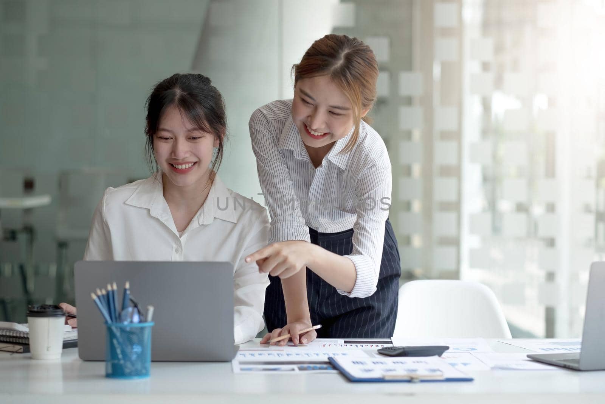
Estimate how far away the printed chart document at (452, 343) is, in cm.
355.5
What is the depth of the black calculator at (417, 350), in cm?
336.6
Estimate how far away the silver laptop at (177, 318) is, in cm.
325.8
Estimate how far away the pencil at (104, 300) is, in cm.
316.8
